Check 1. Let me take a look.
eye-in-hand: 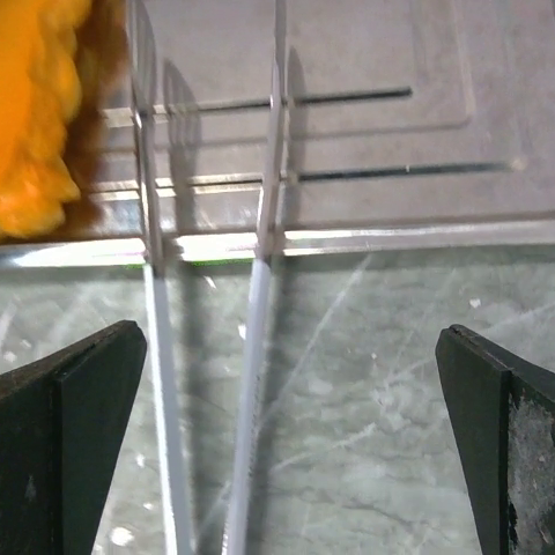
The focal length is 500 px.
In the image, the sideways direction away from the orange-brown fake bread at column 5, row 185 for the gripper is right.
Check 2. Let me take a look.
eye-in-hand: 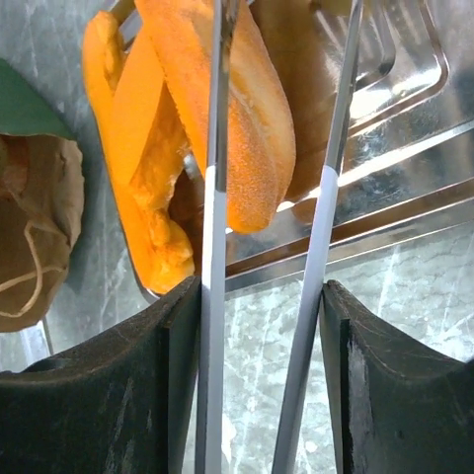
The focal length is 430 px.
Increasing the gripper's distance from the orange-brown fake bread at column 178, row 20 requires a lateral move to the right.
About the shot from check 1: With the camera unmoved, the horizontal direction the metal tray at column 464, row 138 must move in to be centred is left.
